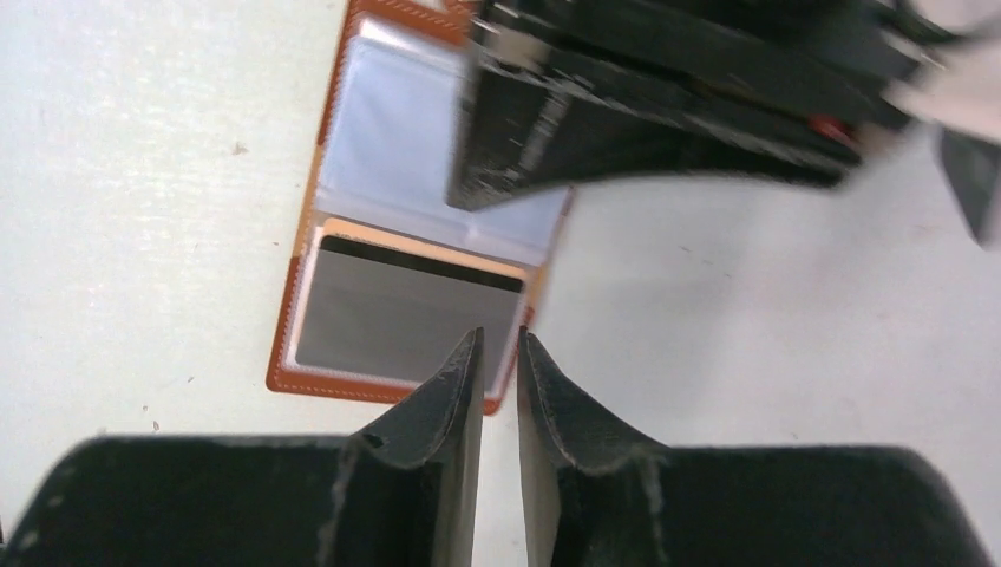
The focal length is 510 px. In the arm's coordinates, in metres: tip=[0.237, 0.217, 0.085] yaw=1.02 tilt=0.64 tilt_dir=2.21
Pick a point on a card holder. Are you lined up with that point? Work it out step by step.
Card holder: pixel (414, 271)
Spot straight below the gripper: (457, 278)
Gap right in the image ≈ -0.017 m
Gap up in the image ≈ 0.005 m
Image right, in the arm's axes = (cos(yaw), sin(yaw)) = (cos(1.02), sin(1.02)) = (0.523, 0.852)
Image up, in the arm's axes = (-sin(yaw), cos(yaw)) = (-0.852, 0.523)
Move = gap right * image right + gap up * image up = -0.017 * (0.523, 0.852) + 0.005 * (-0.852, 0.523) = (-0.013, -0.012) m
Goal = tip + move = (0.237, 0.217) + (-0.013, -0.012) = (0.224, 0.205) m
Distance to move = sqrt((-0.013)^2 + (-0.012)^2) = 0.018 m
Lined up (within 0.02 m)? 0.018 < 0.02, so yes
